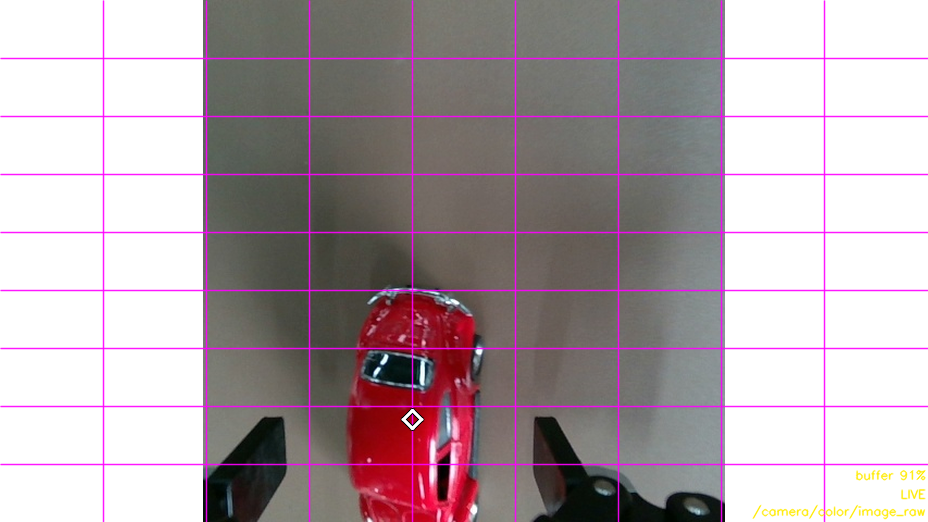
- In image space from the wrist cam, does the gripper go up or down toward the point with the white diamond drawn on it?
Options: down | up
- up
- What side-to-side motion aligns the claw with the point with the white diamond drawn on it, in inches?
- right by 0.1 inches
